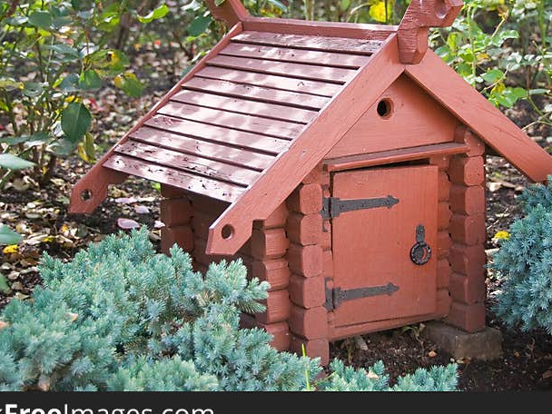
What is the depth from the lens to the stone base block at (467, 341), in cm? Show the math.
Opposite edges: (425, 338), (502, 345)
Actual size across the line of sight ≈ 31.9 cm
Apparent size = √((502 - 425)² + (345 - 338)²) = 77 px
Focal length ≈ 950 px
Depth = focal length · actual size / apparent size = 950 · 31.9 / 77 = 393.6 cm
